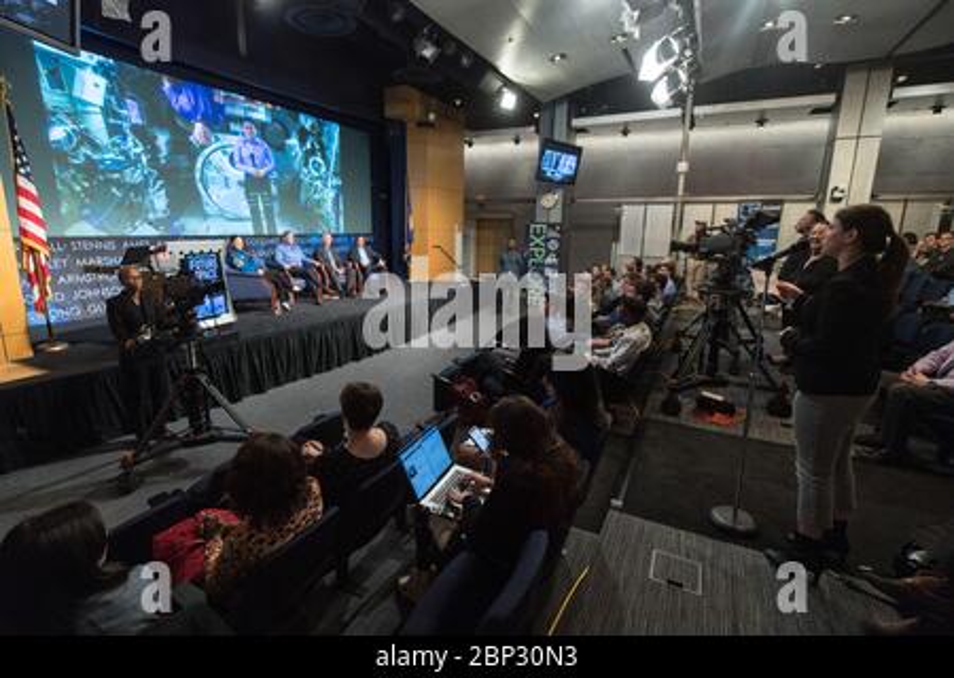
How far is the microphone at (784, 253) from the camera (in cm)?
228.3
